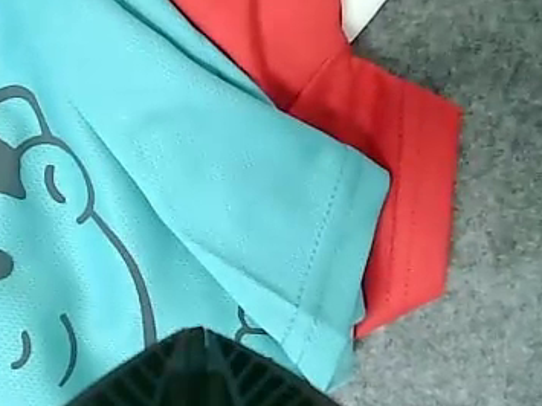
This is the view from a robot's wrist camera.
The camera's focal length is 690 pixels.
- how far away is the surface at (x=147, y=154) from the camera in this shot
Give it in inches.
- 7.3in
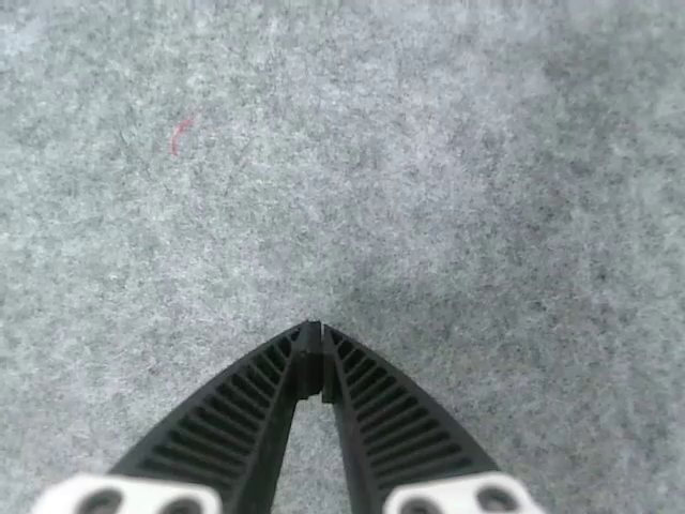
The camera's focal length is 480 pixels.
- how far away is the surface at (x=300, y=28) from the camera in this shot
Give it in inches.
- 5.8in
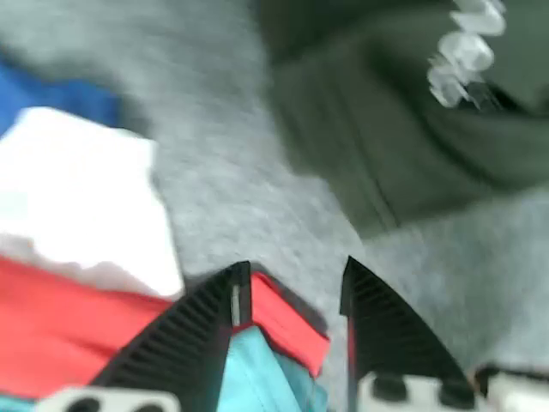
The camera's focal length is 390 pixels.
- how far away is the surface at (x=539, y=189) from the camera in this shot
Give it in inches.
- 7.1in
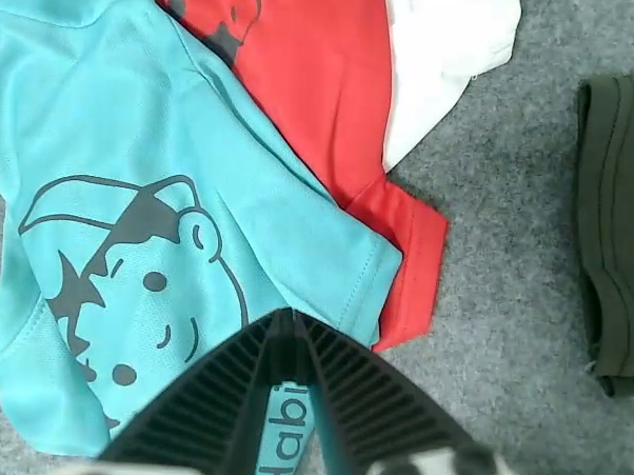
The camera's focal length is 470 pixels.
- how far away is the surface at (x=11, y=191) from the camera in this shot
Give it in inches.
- 9.3in
